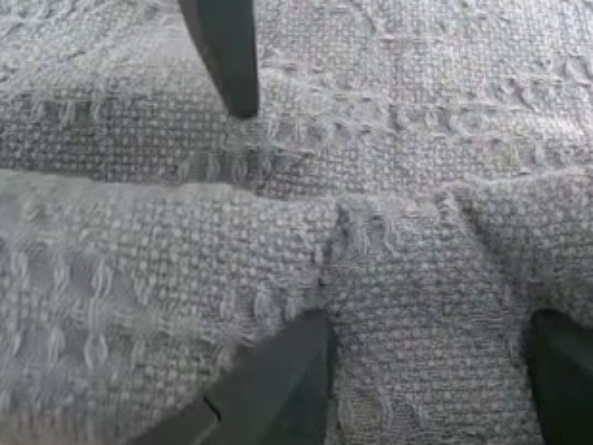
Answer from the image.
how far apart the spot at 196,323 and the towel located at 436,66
84 millimetres
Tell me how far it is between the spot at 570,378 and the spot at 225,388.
48 millimetres
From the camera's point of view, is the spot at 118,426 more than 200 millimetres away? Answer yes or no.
no
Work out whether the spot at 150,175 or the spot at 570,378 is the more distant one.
the spot at 150,175
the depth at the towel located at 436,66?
147 millimetres
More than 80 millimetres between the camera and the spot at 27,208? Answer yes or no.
yes
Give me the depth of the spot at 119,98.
136 millimetres
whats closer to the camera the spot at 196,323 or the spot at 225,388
the spot at 225,388
